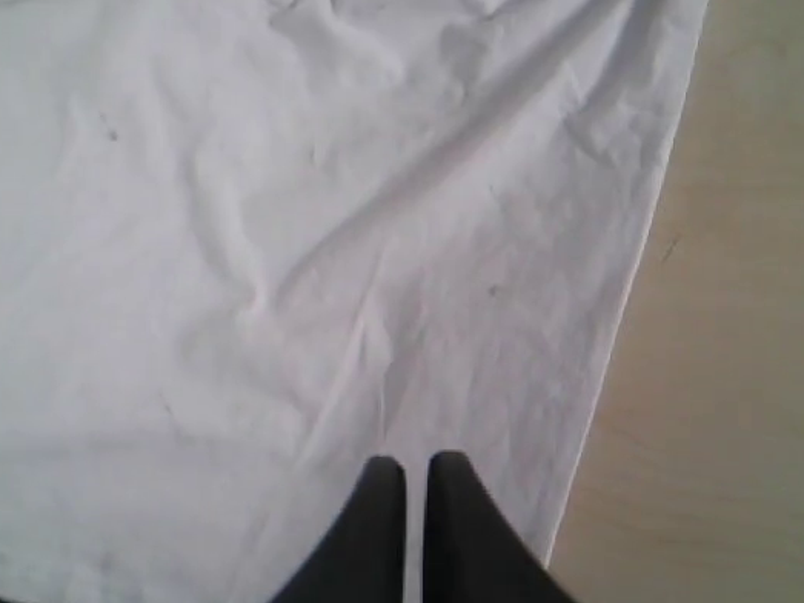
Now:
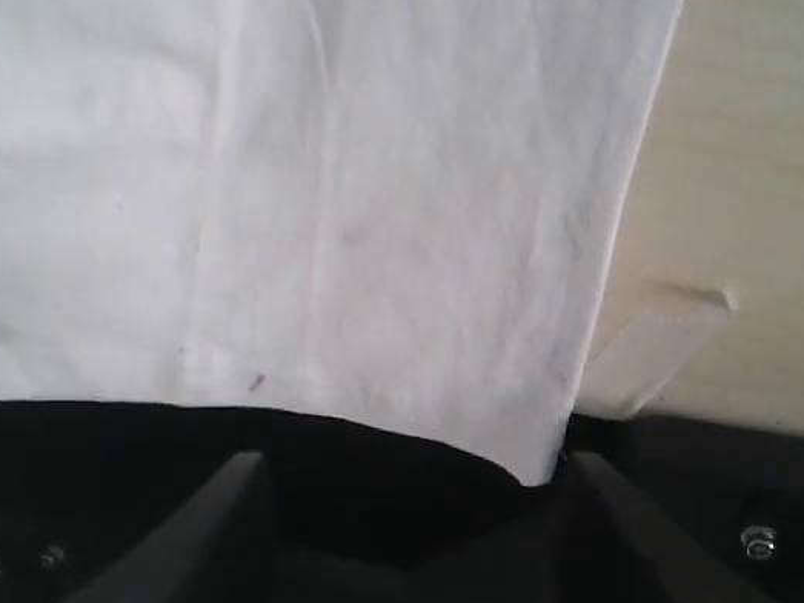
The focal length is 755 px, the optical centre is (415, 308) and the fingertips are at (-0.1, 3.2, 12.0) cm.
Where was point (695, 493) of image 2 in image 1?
out of view
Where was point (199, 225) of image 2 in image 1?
[268, 512]
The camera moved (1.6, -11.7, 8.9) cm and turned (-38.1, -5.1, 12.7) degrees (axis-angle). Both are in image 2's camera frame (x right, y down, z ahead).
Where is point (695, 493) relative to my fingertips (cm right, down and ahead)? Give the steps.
Same point in image 1: out of view, so can't triangulate
Depth ≈ 20.7 cm
Right of the camera = (x − centre x) × depth ÷ focal length = (695 − 415) × 20.7 ÷ 755 = 7.7 cm
Down from the camera = (y − centre y) × depth ÷ focal length = (493 − 308) × 20.7 ÷ 755 = 5.1 cm
Offset = (right, down, depth) − fingertips = (7.7, 5.1, 20.7) − (-0.1, 3.2, 12.0) = (7.8, 1.9, 8.7) cm
Between the fingers? no
